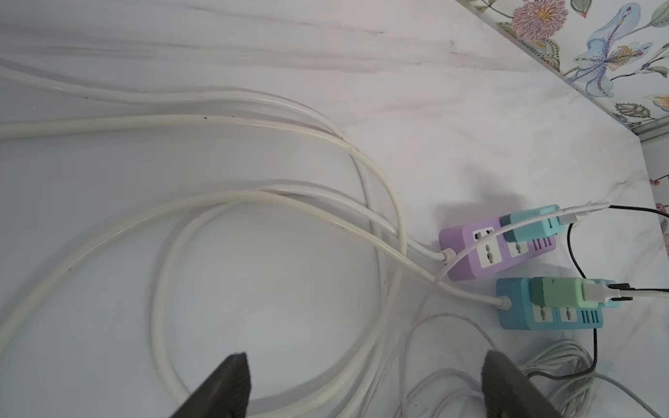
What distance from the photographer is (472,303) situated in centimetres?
31.9

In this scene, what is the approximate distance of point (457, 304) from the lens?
1.013ft

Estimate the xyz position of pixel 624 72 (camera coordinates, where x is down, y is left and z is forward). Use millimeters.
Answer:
(-246, -558, 558)

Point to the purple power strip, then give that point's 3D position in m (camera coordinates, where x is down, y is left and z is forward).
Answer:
[467, 237], at (0.025, -0.125, 0.297)

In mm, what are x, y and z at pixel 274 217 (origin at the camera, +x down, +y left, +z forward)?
(5, 42, 247)

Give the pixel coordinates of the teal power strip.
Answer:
(522, 308)

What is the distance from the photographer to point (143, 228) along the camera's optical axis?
210mm

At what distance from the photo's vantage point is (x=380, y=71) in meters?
0.329

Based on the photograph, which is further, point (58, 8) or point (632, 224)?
point (632, 224)

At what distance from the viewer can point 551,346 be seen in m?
0.353

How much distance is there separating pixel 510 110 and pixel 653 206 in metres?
0.466

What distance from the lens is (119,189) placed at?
0.209m

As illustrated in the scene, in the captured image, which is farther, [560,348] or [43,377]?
[560,348]

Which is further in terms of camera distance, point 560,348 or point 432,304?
point 560,348

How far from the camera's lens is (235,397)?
0.092 meters

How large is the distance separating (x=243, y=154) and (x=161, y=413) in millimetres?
153

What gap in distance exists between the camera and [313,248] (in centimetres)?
25.6

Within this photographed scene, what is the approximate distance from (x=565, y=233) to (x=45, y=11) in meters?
0.563

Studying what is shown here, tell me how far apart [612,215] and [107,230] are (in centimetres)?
67.7
